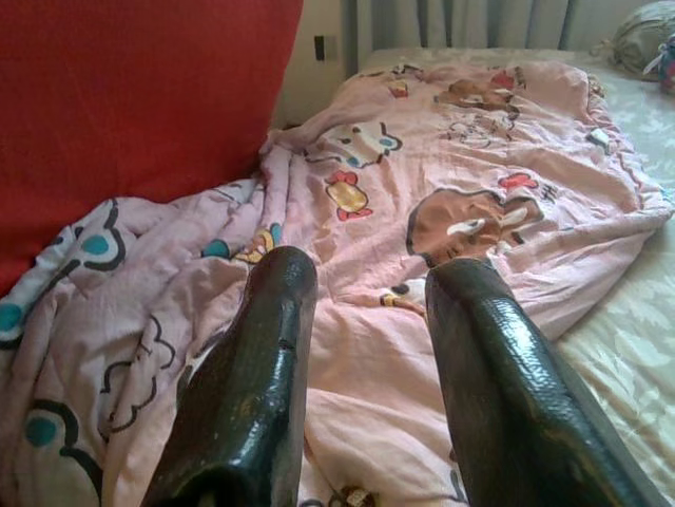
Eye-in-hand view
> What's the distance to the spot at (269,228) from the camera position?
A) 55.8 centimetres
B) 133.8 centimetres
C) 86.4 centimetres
A
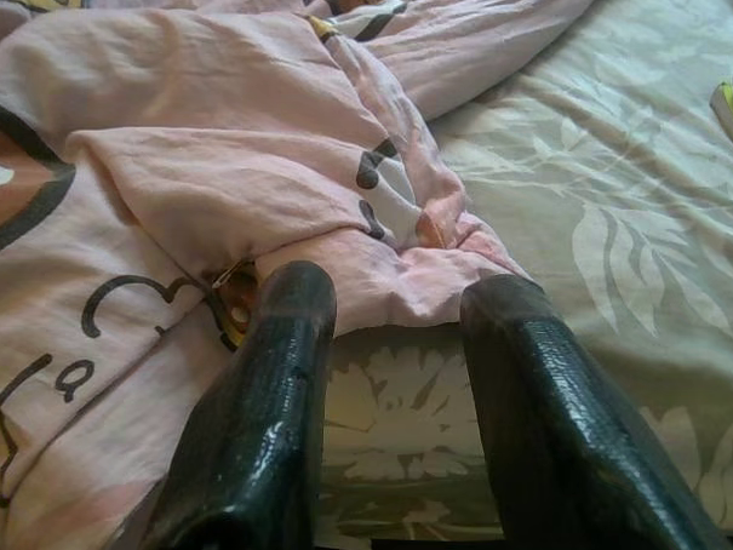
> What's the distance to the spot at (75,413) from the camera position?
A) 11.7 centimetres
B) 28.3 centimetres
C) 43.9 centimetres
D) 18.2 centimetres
D
